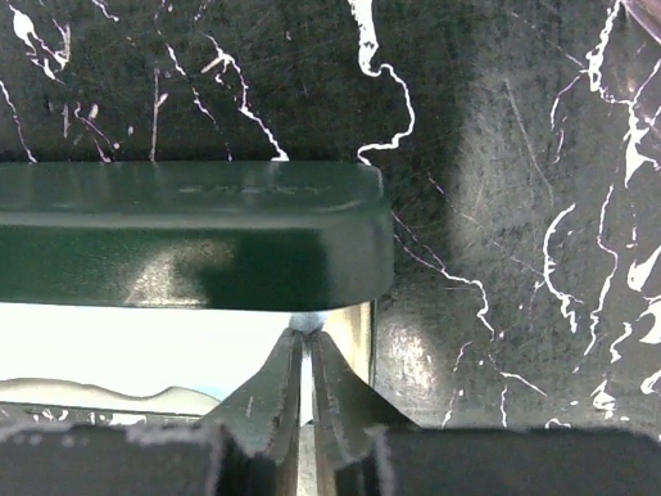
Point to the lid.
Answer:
(139, 233)

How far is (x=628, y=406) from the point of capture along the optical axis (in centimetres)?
16.4

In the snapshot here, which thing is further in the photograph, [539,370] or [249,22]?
[539,370]

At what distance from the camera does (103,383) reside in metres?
0.17

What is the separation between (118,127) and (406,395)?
124 mm

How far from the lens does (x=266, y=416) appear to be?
0.08 metres

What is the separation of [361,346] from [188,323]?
57 millimetres

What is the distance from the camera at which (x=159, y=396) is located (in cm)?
17.1

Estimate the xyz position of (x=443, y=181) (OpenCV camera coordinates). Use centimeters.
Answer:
(3.2, -1.9, 14.6)

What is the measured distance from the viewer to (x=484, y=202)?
0.15 meters

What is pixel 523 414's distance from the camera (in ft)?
0.55

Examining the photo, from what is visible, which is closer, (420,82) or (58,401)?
(420,82)

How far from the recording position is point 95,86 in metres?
0.14

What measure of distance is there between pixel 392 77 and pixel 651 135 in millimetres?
71

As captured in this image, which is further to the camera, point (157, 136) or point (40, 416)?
point (40, 416)

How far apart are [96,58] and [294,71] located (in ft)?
0.18

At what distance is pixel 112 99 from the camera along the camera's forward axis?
0.14m

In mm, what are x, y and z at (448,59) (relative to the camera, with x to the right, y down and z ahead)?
(31, -49, 136)
